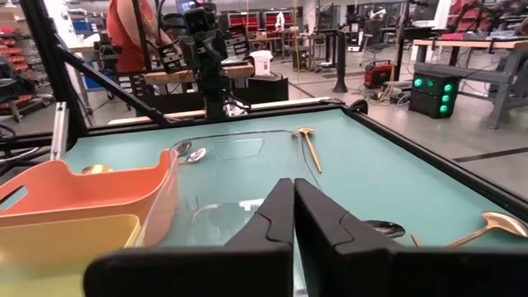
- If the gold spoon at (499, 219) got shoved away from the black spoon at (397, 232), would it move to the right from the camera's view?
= yes
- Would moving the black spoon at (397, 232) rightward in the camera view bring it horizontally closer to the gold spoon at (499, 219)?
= yes
